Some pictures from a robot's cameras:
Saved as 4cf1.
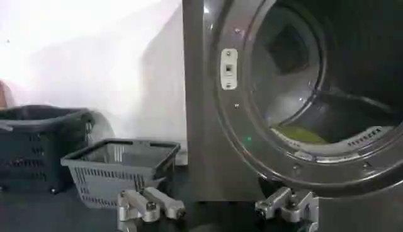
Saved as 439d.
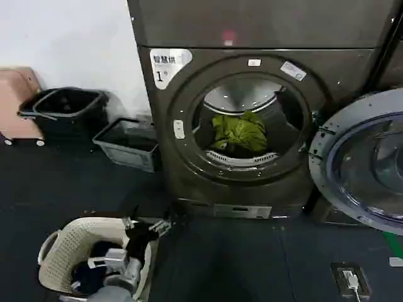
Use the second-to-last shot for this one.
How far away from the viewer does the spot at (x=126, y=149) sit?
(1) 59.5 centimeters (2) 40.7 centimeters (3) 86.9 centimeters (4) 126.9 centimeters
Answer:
(1) 59.5 centimeters
